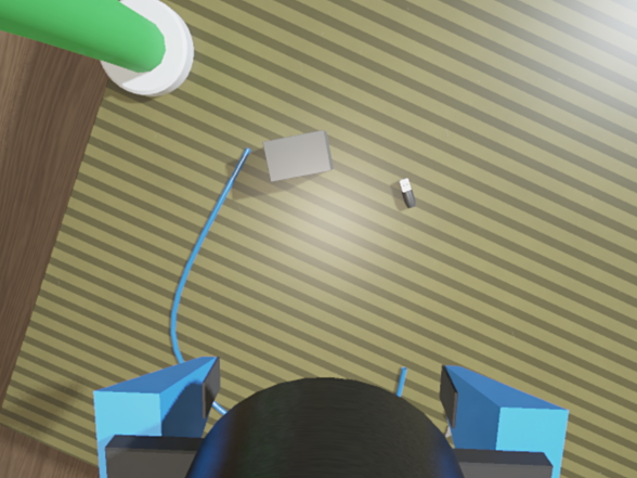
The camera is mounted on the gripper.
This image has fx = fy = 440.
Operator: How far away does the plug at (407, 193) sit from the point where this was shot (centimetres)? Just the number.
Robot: 44.1
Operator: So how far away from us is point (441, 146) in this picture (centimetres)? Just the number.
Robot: 44.1
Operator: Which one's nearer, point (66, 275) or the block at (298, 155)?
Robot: block at (298, 155)
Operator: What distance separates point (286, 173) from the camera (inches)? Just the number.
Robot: 16.1
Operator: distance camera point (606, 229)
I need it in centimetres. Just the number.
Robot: 44.3
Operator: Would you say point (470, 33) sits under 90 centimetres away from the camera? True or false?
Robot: true
